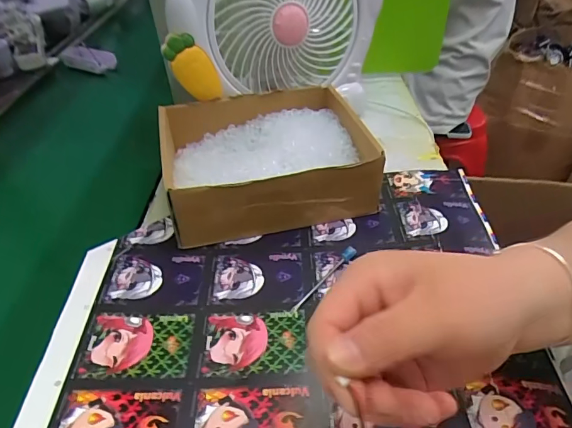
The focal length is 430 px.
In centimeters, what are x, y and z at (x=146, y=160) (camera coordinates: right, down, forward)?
(-26.3, -10.1, 80.5)

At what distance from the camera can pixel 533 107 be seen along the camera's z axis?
1.294 m

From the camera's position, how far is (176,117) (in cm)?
49.1

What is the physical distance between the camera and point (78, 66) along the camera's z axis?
76.8 cm

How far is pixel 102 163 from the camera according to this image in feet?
2.671

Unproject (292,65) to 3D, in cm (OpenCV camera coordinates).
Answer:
(0.8, -18.1, 52.5)

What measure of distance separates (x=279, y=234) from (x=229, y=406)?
0.176 meters

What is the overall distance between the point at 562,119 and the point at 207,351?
54.15 inches

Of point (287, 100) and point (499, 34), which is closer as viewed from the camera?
point (287, 100)

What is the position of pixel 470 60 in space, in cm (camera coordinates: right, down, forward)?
(41.6, -34.8, 97.6)

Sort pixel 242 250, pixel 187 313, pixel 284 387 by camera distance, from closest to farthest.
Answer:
pixel 284 387, pixel 187 313, pixel 242 250

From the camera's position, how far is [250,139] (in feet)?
1.658

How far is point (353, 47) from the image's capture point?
54.8 cm

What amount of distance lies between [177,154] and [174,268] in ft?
0.535

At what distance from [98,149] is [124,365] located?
581 mm

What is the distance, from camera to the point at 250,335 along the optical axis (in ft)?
1.113

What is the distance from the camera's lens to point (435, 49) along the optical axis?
0.811 meters

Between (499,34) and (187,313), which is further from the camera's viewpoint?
(499,34)

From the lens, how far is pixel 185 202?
378mm

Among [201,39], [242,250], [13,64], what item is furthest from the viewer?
[13,64]

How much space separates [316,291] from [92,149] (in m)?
0.613

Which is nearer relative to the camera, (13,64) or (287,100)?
(287,100)

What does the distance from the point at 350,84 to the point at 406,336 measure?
0.445 m
